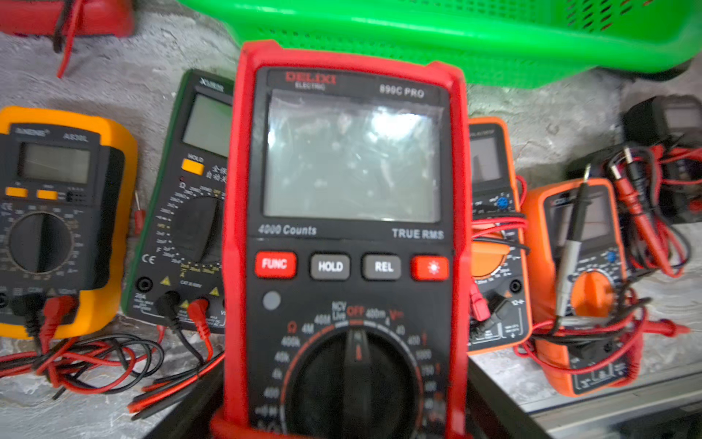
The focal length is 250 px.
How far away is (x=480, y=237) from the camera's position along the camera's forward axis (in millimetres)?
177

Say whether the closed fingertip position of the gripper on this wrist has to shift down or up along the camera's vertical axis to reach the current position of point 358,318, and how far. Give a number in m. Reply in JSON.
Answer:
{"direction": "up", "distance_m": 0.026}

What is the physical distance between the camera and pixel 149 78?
197mm

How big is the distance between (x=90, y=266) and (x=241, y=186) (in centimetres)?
17.1

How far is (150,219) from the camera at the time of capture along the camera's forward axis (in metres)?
0.16

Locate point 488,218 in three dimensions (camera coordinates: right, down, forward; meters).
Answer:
(0.104, -0.004, 0.178)

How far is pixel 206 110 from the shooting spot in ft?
0.57

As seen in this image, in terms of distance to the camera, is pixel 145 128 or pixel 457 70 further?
pixel 145 128

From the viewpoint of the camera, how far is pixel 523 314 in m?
0.19

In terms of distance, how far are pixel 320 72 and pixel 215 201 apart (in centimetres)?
13.0

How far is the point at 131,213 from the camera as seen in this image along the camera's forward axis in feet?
0.63

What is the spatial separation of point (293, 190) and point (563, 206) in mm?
235

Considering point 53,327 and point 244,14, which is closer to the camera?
point 244,14

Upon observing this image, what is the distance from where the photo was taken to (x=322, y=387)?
0.212 ft

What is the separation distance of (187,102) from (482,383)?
0.21 m

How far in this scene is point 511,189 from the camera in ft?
0.62

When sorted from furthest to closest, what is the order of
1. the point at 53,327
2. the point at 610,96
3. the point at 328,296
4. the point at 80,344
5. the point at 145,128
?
1. the point at 610,96
2. the point at 145,128
3. the point at 80,344
4. the point at 53,327
5. the point at 328,296

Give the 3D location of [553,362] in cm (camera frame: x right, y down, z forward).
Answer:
(17.9, 11.1, 21.0)

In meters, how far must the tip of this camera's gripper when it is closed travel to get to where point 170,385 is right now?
0.15

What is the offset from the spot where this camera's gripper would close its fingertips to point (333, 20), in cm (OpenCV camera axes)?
(-0.5, -14.5, 2.6)

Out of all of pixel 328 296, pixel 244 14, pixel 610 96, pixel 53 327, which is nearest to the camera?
pixel 328 296

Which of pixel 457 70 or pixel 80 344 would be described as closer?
pixel 457 70

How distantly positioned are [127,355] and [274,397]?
0.20 metres

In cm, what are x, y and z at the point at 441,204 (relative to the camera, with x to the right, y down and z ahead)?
(2.9, -0.6, 7.4)

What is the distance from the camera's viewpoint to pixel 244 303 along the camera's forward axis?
0.07 m

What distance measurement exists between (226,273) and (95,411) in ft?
0.76

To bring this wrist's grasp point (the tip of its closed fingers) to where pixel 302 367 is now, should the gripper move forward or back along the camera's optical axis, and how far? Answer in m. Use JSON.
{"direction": "back", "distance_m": 0.031}
